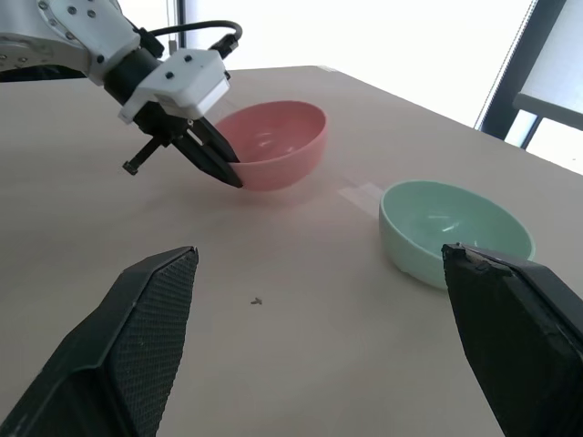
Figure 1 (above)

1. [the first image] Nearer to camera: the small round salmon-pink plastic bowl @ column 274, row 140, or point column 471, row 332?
point column 471, row 332
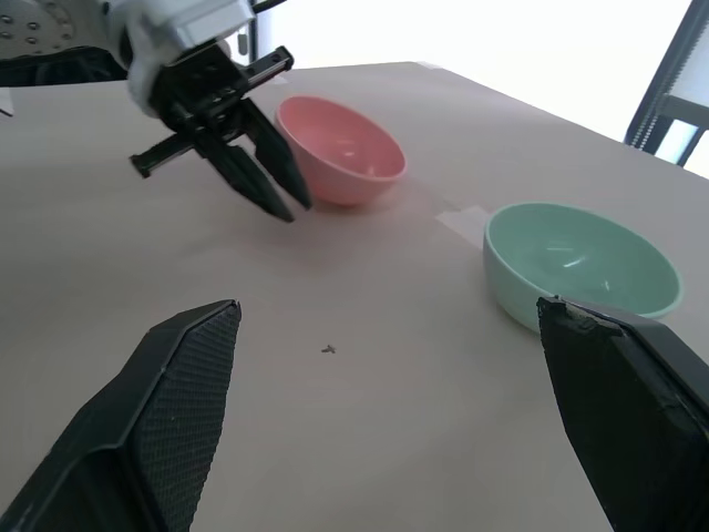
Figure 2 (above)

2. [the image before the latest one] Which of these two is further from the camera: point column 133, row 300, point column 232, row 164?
point column 232, row 164
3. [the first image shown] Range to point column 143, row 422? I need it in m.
0.07
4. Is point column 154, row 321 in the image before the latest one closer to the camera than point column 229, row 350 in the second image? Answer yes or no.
yes
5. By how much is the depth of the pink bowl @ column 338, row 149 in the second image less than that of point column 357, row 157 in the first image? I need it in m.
0.09
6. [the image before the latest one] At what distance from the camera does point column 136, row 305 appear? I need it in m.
0.07
